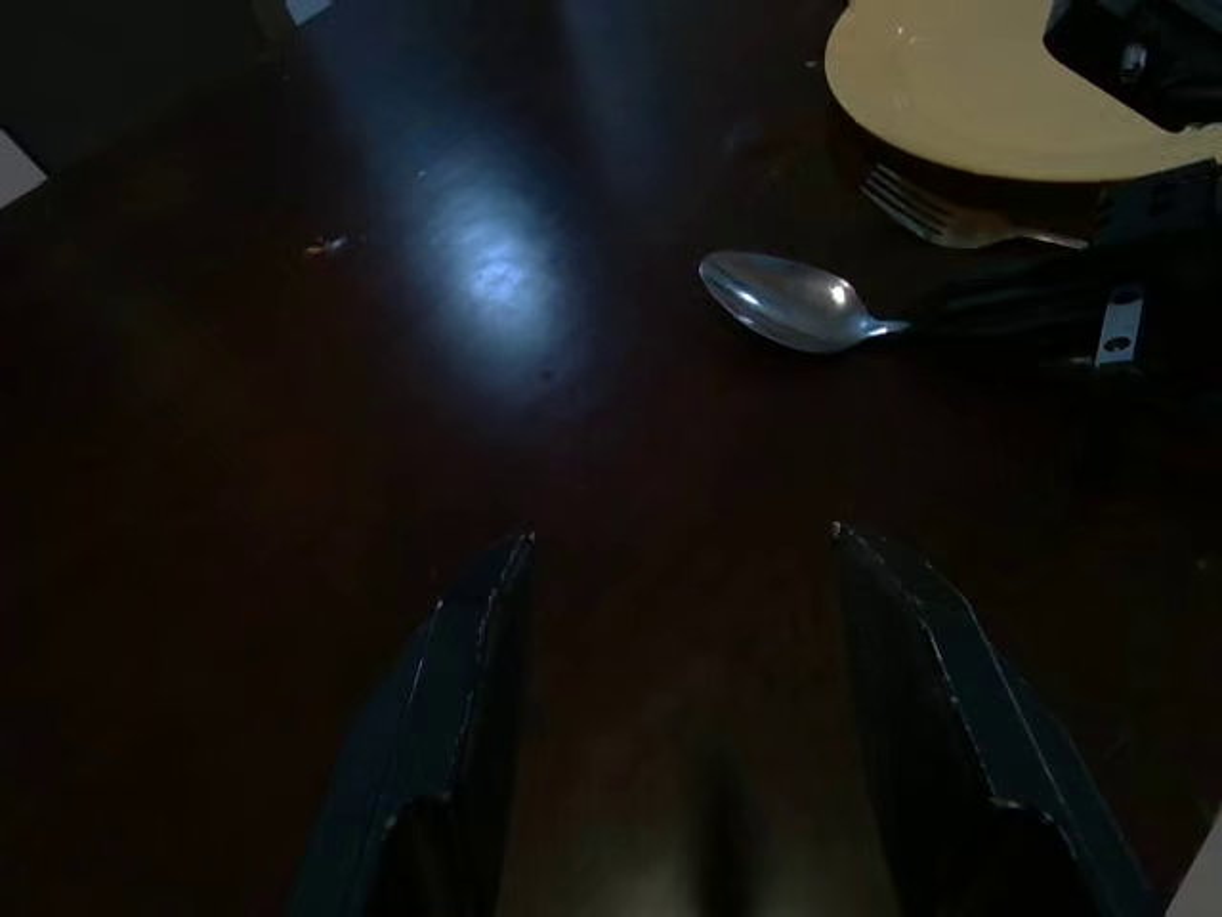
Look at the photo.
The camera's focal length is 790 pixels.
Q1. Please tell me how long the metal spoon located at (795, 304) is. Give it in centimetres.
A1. 6.6 centimetres or so.

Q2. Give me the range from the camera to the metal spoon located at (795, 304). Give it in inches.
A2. It's about 10.5 inches away.

